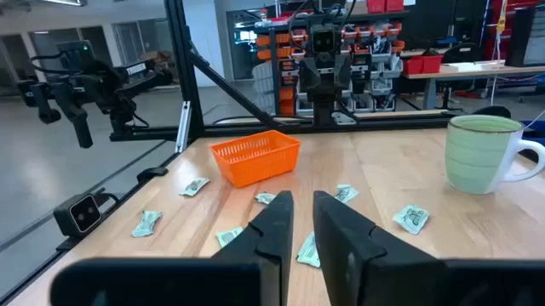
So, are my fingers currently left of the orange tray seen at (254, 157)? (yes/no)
No

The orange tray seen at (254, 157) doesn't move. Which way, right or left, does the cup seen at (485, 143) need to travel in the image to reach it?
left

